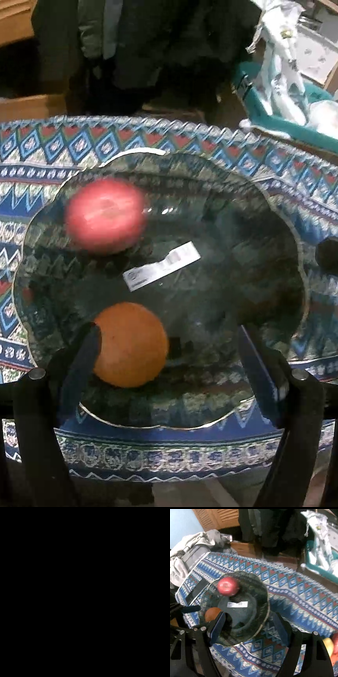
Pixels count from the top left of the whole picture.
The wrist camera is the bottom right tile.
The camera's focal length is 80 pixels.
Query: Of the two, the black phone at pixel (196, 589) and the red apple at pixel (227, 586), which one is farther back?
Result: the black phone
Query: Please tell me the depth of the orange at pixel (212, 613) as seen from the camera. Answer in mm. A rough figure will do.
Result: around 202 mm
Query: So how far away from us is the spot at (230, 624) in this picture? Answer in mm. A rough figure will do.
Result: around 232 mm
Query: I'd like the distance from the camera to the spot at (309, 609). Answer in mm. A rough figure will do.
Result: around 198 mm
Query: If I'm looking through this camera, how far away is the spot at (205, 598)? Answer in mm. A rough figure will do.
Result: around 275 mm
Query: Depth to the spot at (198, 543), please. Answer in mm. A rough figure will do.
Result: around 361 mm
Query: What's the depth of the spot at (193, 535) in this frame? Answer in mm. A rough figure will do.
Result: around 337 mm
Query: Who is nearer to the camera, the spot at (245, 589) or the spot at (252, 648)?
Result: the spot at (252, 648)
